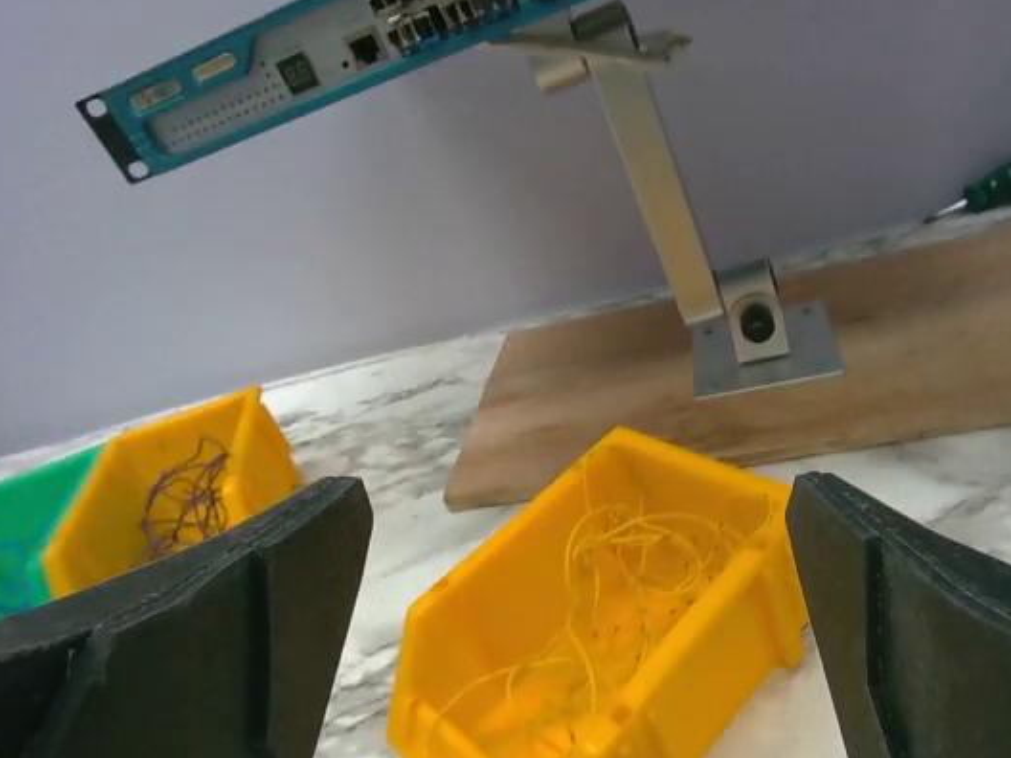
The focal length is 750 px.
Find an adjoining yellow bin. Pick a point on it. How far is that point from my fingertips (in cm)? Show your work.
Where the fingertips would meet: at (575, 496), depth ≈ 14.9 cm
Adjoining yellow bin: at (590, 747), depth ≈ 24.9 cm
Ahead = object depth − fingertip depth = 24.9 − 14.9 = 10.0 cm
Right of the fingertips ≈ 0.1 cm
Down from the fingertips ≈ 9.7 cm
Distance = √(ahead² + right² + down²) = √(10.0² + 0.1² + 9.7²) = 13.9 cm
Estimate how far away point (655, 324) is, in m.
0.616
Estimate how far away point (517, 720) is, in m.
0.354
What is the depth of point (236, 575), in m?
0.098
